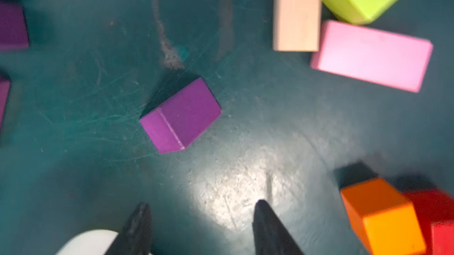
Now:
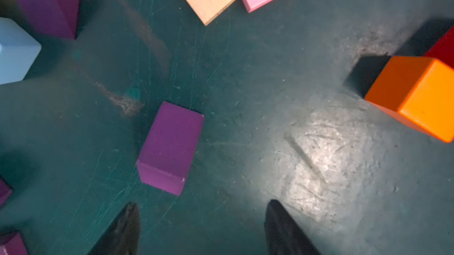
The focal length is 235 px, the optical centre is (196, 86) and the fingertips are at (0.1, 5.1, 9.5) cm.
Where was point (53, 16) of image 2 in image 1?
out of view
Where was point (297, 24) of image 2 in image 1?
[336, 103]
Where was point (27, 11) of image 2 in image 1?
out of view
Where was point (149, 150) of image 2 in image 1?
[172, 107]
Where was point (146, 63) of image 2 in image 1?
[208, 39]
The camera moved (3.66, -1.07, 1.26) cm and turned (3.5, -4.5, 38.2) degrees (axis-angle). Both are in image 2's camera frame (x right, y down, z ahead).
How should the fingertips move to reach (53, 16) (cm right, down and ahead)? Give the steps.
Same point in image 1: out of view, so can't triangulate
Depth by eye ≈ 14.5 cm
Right of the camera ≈ -8.9 cm
Down from the camera ≈ -4.0 cm
From the fingertips = (right, down, depth) − fingertips = (-8.9, -4.0, 14.5) − (0.1, 5.1, 9.5) = (-9.0, -9.1, 5.0) cm
If I closed now, would that point be between the fingertips? no
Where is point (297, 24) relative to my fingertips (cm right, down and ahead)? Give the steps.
Same point in image 1: (336, 103)
Lens distortion: small
Corrected for the turn = (336, 103) rotated by (-3.5, 4.5, -38.2) degrees = (344, 17)
Parallax in x = 344 − 297 = 47 px
Pixels from centre = 344 − 196 = 148 px
Depth = (focal length × move right − pixels from centre × move ahead) / parallax = (235 × 3.66 − 148 × 1.26) / 47 = (860.1 − 186.48) / 47 = 673.62 / 47 = 14.3 cm
Right of the camera ≈ 6.1 cm
Down from the camera ≈ -3.5 cm
From the fingertips = (right, down, depth) − fingertips = (6.1, -3.5, 14.3) − (0.1, 5.1, 9.5) = (6.0, -8.6, 4.8) cm
If I closed now, would that point be between the fingertips? no
